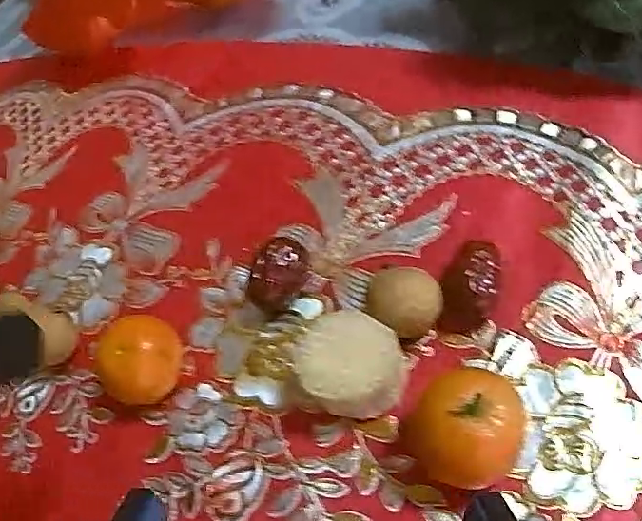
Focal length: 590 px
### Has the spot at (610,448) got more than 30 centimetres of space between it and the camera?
nope

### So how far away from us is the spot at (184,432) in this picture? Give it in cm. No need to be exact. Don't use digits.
twenty centimetres

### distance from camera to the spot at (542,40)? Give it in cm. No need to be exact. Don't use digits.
twenty-six centimetres

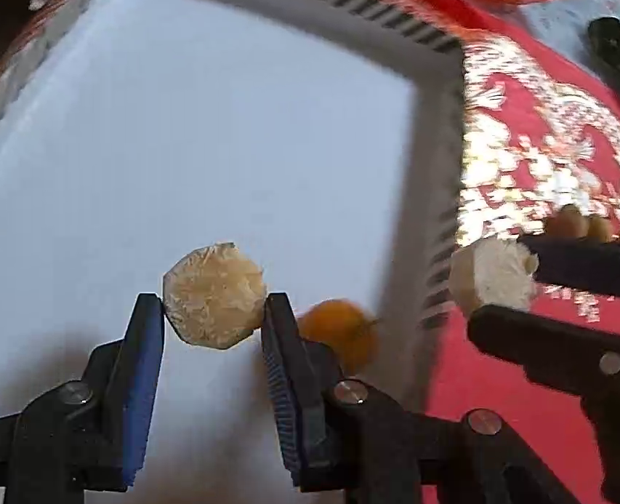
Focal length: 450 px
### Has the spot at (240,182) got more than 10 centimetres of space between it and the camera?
yep

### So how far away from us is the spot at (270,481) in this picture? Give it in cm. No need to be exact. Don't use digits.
seventeen centimetres

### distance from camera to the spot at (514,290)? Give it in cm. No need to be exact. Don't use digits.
fourteen centimetres

